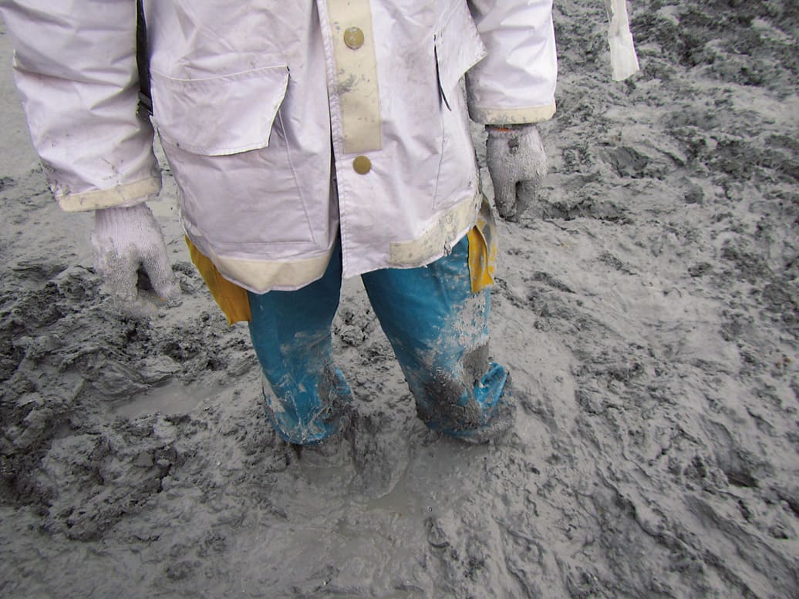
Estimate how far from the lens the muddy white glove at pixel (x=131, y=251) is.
~1.2 m.
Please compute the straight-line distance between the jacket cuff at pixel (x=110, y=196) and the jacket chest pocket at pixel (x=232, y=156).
~0.2 m.
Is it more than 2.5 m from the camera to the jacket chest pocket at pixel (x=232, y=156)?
No.
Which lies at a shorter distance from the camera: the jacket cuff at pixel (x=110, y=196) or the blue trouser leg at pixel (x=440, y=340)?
The jacket cuff.
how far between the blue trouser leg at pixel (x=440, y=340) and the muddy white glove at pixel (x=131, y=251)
~0.5 m.
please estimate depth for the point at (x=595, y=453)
~1.6 m.
